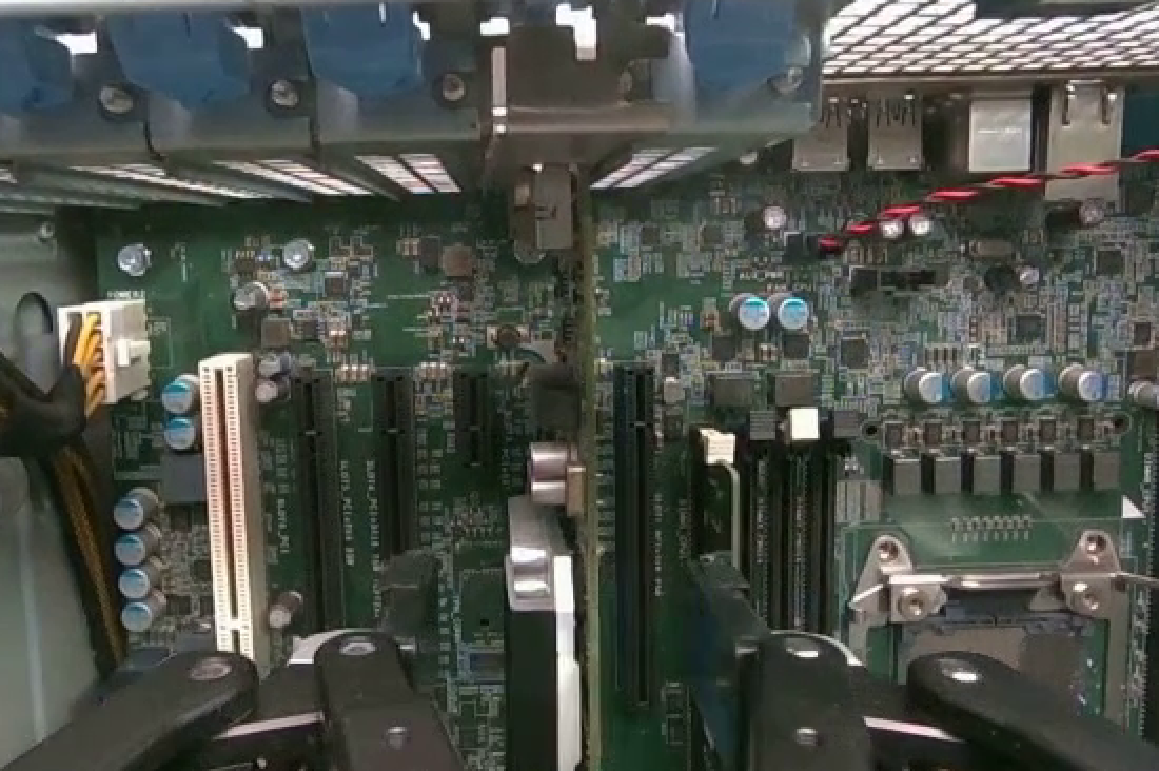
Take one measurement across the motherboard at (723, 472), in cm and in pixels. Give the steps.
Actual span ≈ 26.8 cm
Edge pixels: (129, 522), (1156, 436)
Span in pixels = √((1156 - 129)² + (522 - 436)²) = 1031 px
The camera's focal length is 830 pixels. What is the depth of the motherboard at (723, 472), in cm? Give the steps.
Depth = focal length · actual span / span in pixels = 830 · 26.8 / 1031 = 21.6 cm
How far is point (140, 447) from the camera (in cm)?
21.3
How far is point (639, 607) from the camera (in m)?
0.216
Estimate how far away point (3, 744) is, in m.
0.178
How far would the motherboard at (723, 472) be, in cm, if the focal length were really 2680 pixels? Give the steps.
Depth = focal length · actual span / span in pixels = 2680 · 26.8 / 1031 = 69.7 cm
